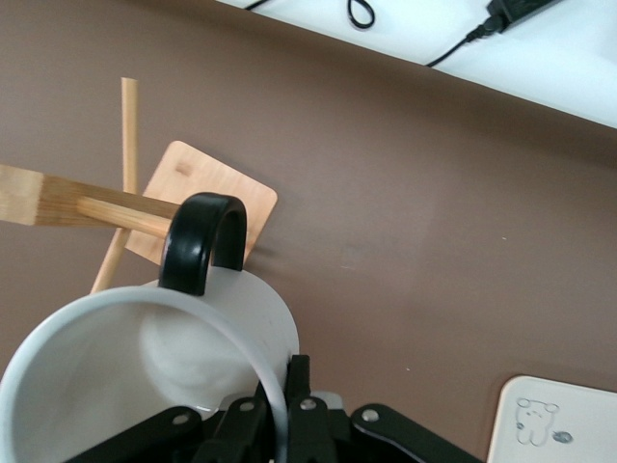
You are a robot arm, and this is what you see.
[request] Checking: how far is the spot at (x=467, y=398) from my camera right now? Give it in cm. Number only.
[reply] 51.7
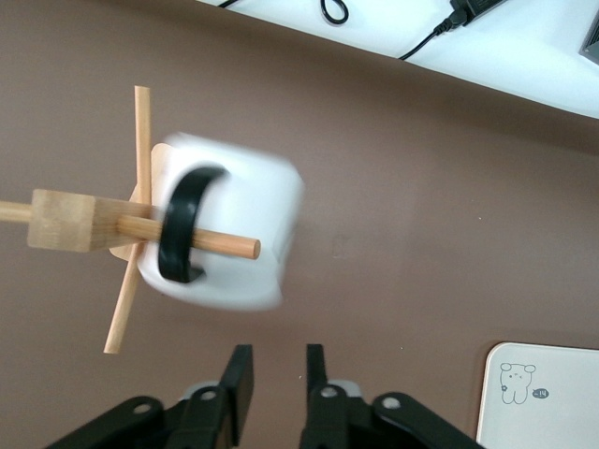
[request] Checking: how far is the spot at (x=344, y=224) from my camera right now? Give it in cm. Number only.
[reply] 51.3
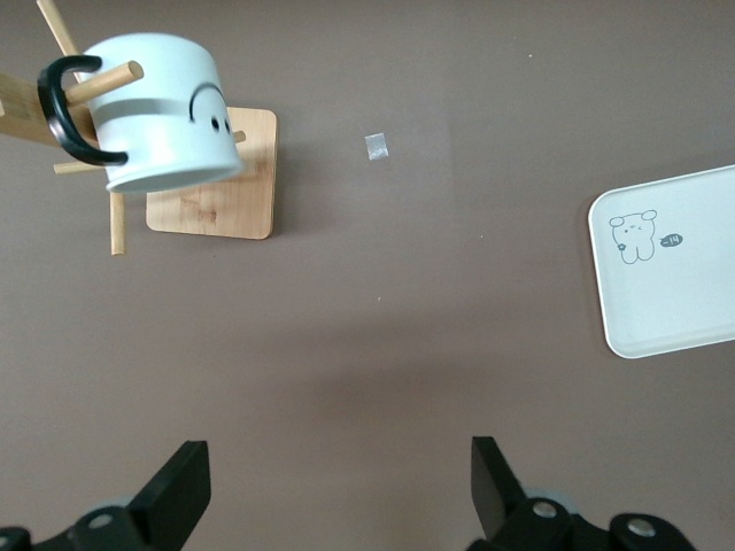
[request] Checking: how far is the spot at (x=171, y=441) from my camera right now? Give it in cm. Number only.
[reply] 60.2
